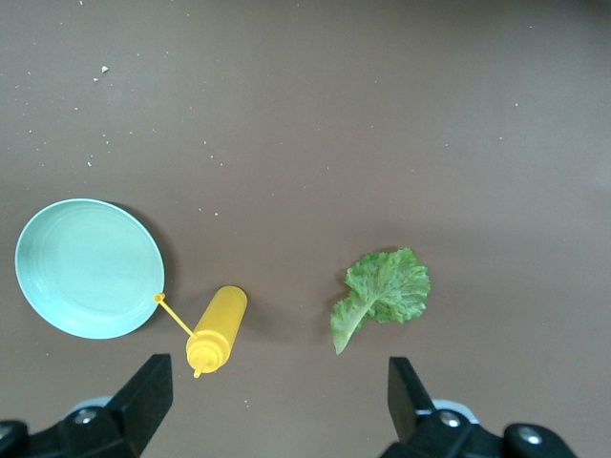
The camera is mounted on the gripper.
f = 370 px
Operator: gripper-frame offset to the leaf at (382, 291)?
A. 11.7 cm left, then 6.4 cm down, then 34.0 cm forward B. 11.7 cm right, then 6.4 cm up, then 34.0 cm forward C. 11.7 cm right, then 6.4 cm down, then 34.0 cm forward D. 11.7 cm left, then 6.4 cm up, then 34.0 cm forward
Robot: C. 11.7 cm right, then 6.4 cm down, then 34.0 cm forward
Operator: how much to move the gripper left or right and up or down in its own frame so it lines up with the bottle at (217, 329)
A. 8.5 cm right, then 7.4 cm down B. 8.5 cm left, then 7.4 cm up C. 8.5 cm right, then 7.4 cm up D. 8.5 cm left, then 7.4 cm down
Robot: D. 8.5 cm left, then 7.4 cm down
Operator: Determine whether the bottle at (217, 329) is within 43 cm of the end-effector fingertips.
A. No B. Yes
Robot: B. Yes
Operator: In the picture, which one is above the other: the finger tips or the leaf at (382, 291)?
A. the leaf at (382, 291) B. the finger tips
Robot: A. the leaf at (382, 291)
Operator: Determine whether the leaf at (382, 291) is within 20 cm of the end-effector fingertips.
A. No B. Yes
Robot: A. No
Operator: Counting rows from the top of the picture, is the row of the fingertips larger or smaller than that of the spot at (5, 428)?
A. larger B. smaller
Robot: B. smaller
